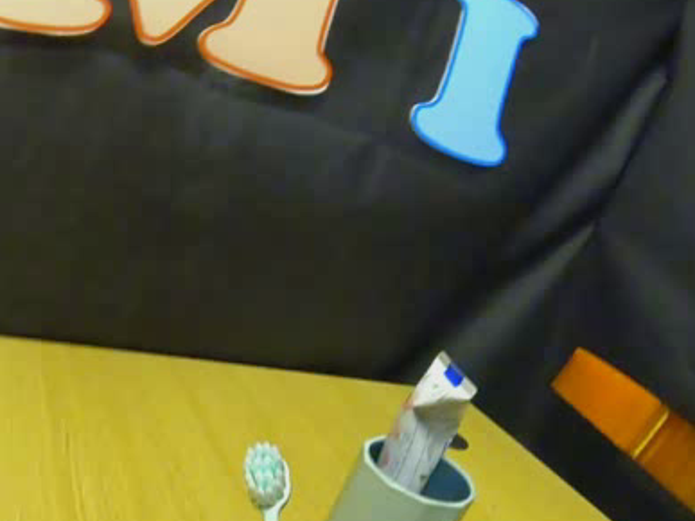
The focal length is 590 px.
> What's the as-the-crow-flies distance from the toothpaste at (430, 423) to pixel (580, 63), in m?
Approximately 0.700 m.
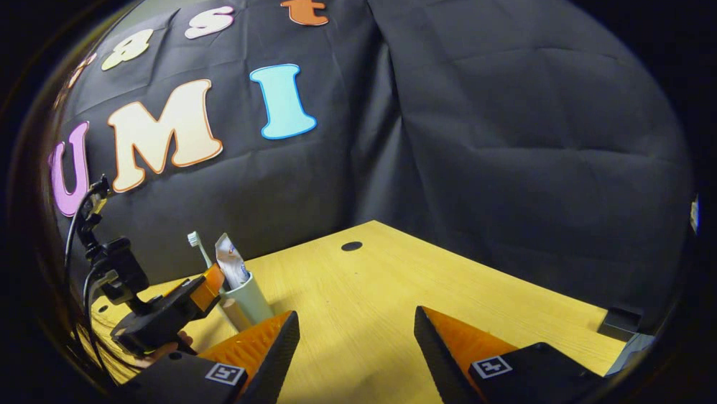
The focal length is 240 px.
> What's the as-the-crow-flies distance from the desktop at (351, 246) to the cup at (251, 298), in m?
Approximately 0.314 m.
